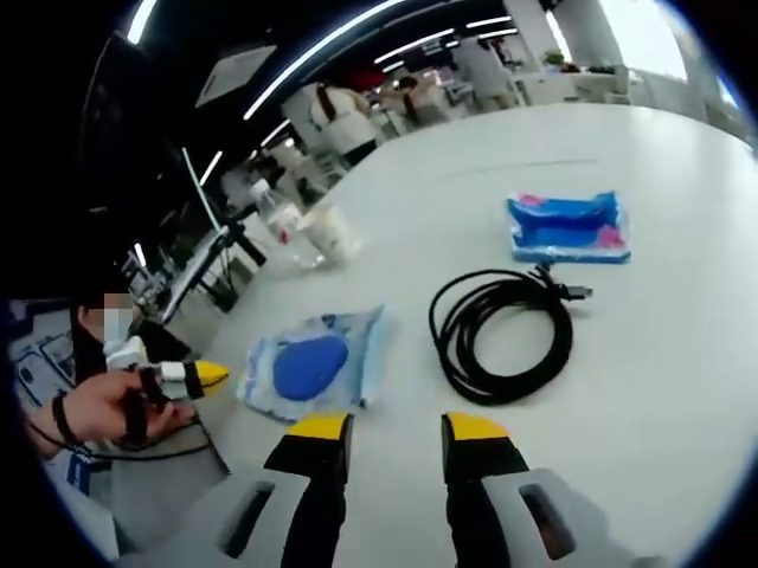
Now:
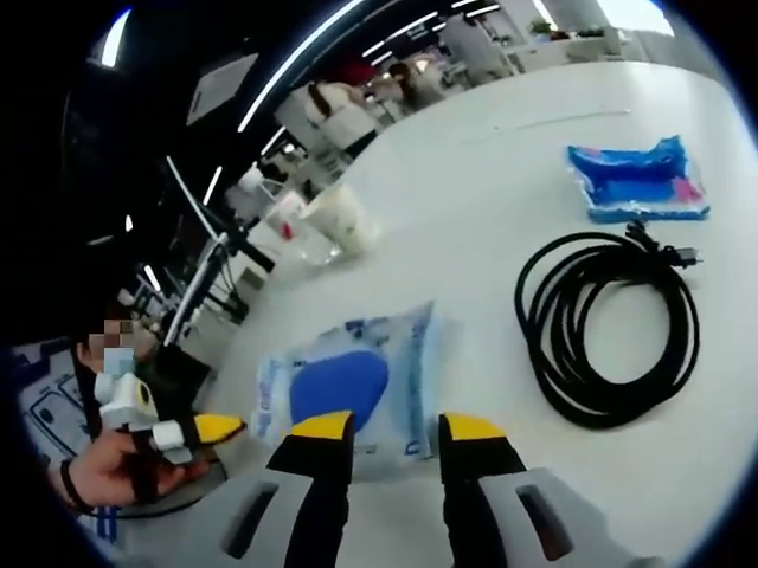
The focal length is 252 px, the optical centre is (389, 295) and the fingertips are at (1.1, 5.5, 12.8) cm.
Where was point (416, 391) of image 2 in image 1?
[362, 366]
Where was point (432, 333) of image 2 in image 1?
[380, 327]
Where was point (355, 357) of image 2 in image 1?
[326, 341]
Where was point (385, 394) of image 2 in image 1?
[343, 368]
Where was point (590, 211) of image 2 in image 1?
[512, 251]
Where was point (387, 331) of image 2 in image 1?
[350, 324]
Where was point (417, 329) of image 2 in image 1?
[370, 323]
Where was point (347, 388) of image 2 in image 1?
[316, 363]
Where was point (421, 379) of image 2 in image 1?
[366, 358]
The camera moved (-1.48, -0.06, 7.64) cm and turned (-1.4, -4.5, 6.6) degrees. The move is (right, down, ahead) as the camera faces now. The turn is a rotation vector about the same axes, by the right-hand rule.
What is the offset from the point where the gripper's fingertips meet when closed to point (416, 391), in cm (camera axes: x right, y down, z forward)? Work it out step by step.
Same point in image 1: (362, 366)
Lens distortion: too large to triangulate
Estimated depth ≈ 13.5 cm
Right of the camera ≈ 1.5 cm
Down from the camera ≈ 5.5 cm
From the fingertips = (right, down, depth) − fingertips = (1.5, 5.5, 13.5) − (1.1, 5.5, 12.8) = (0.4, 0.0, 0.7) cm
Between the fingers? maybe
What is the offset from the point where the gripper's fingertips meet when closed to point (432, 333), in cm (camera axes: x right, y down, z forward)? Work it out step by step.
Same point in image 1: (380, 327)
Lens distortion: small
Corrected for the turn = (380, 327) rotated by (1.4, 4.5, -6.6) degrees = (403, 320)
Parallax in x = 403 − 432 = -29 px
Pixels from centre = 403 − 389 = 14 px
Depth = (focal length × move right − pixels from centre × move ahead) / parallax = (252 × (-1.48) − 14 × 7.64) / (-29) = (-372.96 − 106.96) / (-29) = -479.92 / (-29) = 16.5 cm
Right of the camera = (x − centre x) × depth / focal length = (432 − 389) × 16.5 / 252 = 2.8 cm
Down from the camera = (y − centre y) × depth / focal length = (333 − 295) × 16.5 / 252 = 2.5 cm
From the fingertips = (right, down, depth) − fingertips = (2.8, 2.5, 16.5) − (1.1, 5.5, 12.8) = (1.7, -3.0, 3.7) cm
Between the fingers? no
